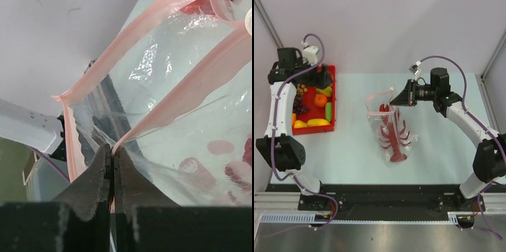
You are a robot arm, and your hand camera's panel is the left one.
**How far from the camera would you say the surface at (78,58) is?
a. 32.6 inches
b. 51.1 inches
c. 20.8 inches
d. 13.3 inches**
a. 32.6 inches

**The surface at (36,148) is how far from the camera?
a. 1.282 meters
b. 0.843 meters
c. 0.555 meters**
c. 0.555 meters

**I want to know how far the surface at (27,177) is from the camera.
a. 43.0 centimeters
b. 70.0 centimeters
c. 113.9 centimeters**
c. 113.9 centimeters

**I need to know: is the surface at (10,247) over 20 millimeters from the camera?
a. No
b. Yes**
b. Yes

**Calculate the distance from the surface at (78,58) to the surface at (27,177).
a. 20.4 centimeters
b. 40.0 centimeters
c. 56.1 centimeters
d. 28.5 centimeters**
c. 56.1 centimeters

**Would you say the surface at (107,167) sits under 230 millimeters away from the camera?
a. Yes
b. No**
a. Yes

